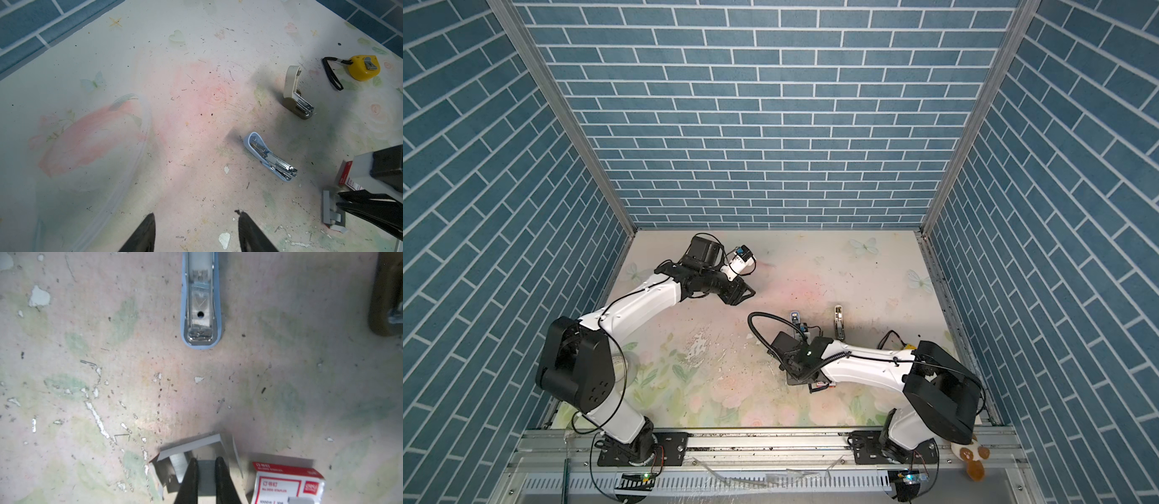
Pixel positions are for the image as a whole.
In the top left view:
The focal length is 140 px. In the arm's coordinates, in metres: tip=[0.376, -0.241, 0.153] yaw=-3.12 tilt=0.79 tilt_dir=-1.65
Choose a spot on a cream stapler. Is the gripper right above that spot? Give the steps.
Cream stapler: at (292, 87)
Where the gripper would land: (185, 201)
Offset right in the image ≈ 0.189 m
Offset up in the image ≈ 0.179 m
Image right, in the arm's axes = (cos(yaw), sin(yaw)) = (cos(-3.12), sin(-3.12)) = (-1.000, -0.022)
Image up, in the arm's axes = (-sin(yaw), cos(yaw)) = (0.022, -1.000)
Move = offset right × image right + offset up × image up = 0.189 × (-1.000, -0.022) + 0.179 × (0.022, -1.000) = (-0.185, -0.183) m
Goal = tip + move = (0.376, -0.241) + (-0.185, -0.183) = (0.191, -0.424) m
Distance to move = √((-0.185)² + (-0.183)²) = 0.260 m
Lined up (within 0.02 m)? 0.260 ≥ 0.02, so no
